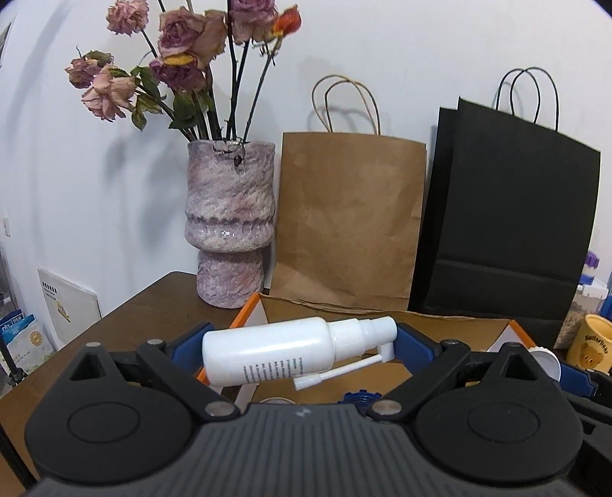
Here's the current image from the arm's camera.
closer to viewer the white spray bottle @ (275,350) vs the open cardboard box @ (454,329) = the white spray bottle
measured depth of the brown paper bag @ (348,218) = 38 cm
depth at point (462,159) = 28 cm
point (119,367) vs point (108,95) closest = point (119,367)
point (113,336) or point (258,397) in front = point (258,397)
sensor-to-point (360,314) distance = 31 cm
